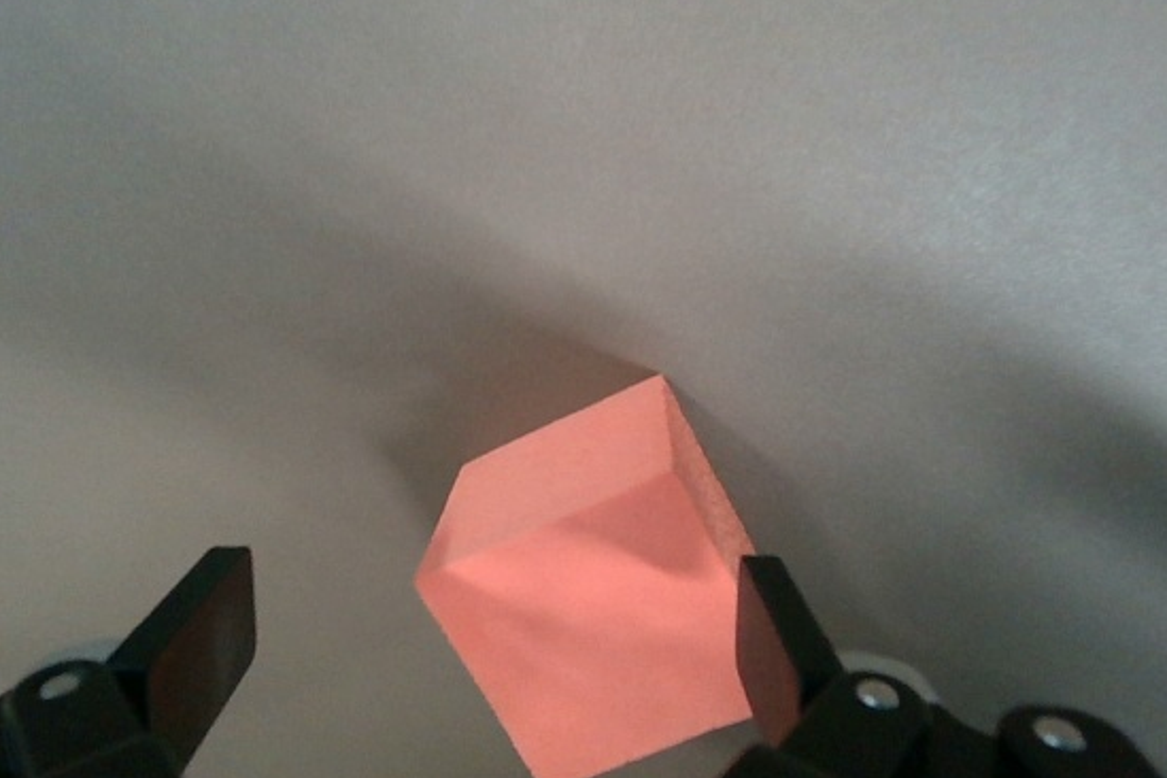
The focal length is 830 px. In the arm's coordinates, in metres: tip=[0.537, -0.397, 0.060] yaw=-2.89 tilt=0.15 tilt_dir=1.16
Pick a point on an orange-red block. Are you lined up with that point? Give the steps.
Orange-red block: at (596, 606)
Spot straight below the gripper: (502, 577)
Error right in the picture: about 0.020 m
Error up in the picture: about -0.006 m
Picture right, in the arm's axes = (cos(yaw), sin(yaw)) = (cos(-2.89), sin(-2.89)) = (-0.969, -0.249)
Picture up, in the arm's axes = (-sin(yaw), cos(yaw)) = (0.249, -0.969)
Move = error right * picture right + error up * picture up = 0.020 * (-0.969, -0.249) + (-0.006) * (0.249, -0.969) = (-0.021, 0.001) m
Goal = tip + move = (0.537, -0.397) + (-0.021, 0.001) = (0.516, -0.396) m
Distance to move = sqrt((-0.021)^2 + 0.001^2) = 0.021 m
Lined up (within 0.02 m)? 0.021 >= 0.02, so no
